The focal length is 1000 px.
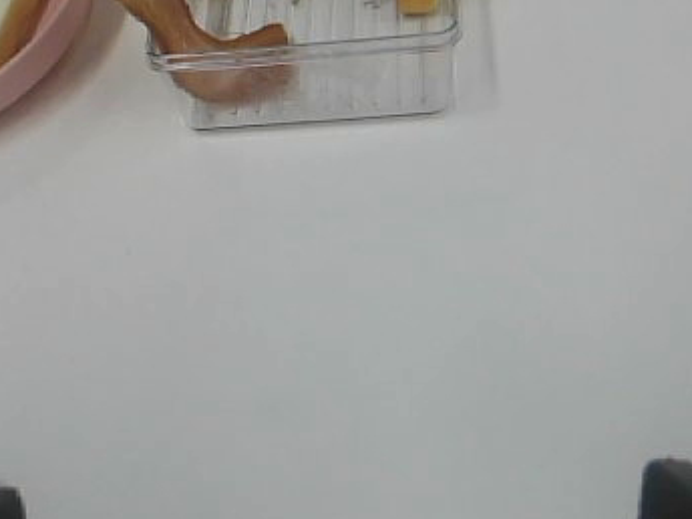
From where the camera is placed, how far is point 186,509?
0.352m

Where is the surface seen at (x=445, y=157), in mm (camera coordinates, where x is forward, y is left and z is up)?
(435, -43, 44)

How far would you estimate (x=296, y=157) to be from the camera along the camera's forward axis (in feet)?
1.461

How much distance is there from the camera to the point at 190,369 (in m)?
0.386

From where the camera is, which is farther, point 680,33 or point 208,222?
point 680,33

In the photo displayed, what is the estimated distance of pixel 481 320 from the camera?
1.263 feet

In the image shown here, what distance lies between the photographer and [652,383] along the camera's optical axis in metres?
0.362

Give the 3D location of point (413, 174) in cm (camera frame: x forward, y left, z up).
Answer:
(43.1, -2.9, 3.7)

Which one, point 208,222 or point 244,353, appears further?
point 208,222

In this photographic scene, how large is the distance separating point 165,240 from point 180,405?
3.18 inches

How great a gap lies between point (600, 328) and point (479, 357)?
1.81 inches

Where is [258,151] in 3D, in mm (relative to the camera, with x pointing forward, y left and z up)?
(449, 39, 48)

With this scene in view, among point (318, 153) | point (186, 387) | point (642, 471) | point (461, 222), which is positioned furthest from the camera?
point (318, 153)

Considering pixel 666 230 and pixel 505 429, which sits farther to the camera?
pixel 666 230

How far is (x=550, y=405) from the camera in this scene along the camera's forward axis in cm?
36.1

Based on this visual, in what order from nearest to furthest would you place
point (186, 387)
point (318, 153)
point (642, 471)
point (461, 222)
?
point (642, 471)
point (186, 387)
point (461, 222)
point (318, 153)

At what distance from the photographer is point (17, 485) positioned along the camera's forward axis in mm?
365

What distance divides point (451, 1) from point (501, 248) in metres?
0.124

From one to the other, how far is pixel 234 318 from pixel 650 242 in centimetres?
16.6

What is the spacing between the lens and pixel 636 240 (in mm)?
399

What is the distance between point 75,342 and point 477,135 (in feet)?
0.629

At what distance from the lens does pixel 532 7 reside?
483 mm

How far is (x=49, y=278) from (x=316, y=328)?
0.119 m
